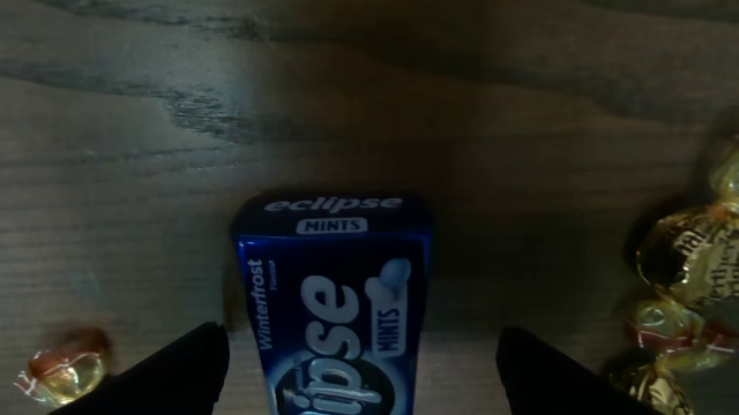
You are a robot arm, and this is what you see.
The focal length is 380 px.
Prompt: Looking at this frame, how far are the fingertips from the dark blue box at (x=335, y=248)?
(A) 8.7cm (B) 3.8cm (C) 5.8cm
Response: B

